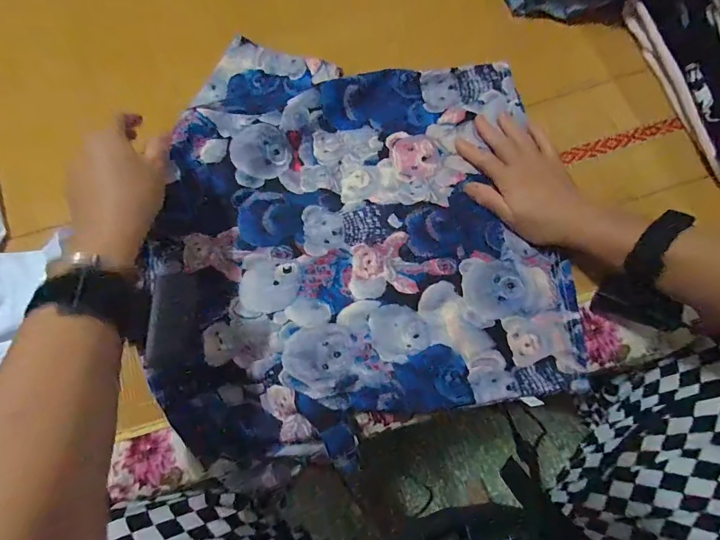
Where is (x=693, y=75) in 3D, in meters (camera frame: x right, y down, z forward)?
(0.378, -0.221, 0.420)

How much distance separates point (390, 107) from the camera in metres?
0.450

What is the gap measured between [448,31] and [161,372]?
21.53 inches

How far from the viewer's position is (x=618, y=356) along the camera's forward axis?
0.389 meters

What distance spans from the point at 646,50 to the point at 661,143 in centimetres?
13.9

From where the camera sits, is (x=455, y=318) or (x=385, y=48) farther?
(x=385, y=48)

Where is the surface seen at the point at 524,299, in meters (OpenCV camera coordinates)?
(0.176, 0.031, 0.397)

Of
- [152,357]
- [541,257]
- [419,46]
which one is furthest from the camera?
[419,46]

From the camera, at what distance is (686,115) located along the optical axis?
0.434 m

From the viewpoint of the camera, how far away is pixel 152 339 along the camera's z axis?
359mm

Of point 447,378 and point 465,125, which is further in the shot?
point 465,125

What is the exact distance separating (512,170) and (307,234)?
241 millimetres

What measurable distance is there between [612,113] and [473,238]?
24.6 centimetres

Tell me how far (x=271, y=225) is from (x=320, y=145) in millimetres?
115

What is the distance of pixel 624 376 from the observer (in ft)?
1.522

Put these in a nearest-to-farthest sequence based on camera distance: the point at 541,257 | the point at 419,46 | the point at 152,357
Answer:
the point at 152,357 → the point at 541,257 → the point at 419,46

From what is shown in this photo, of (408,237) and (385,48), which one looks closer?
(408,237)

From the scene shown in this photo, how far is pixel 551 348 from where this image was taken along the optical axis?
384 mm

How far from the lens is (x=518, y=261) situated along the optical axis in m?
0.408

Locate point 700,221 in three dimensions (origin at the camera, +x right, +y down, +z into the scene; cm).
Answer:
(37.1, -5.3, 40.5)

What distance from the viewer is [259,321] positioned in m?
0.387

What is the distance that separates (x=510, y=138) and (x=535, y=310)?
0.666ft

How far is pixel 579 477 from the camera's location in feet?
1.409
